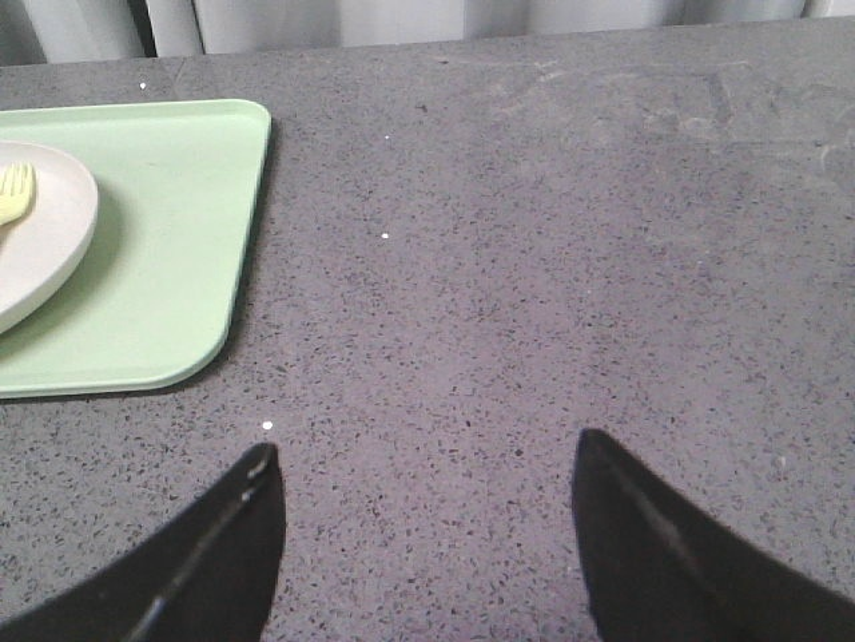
1. Which 3D move takes the fork seen at (19, 177) to the tray seen at (138, 320), stated as camera left/right, up/down and forward/back distances?
[A] left 0.11 meters, up 0.09 meters and back 0.08 meters
[B] right 0.11 meters, down 0.09 meters and back 0.08 meters
[C] left 0.11 meters, down 0.09 meters and back 0.08 meters
[D] right 0.11 meters, up 0.09 meters and back 0.08 meters
[B] right 0.11 meters, down 0.09 meters and back 0.08 meters
2. Would the plate seen at (43, 246) need to be nudged right or left to be horizontally centred in the image?
[A] right
[B] left
[A] right
3. Would advancing the gripper 0.57 meters along its pointing direction carry the fingertips beyond the point level with the plate seen at (43, 246)?
[A] Yes
[B] No
[A] Yes
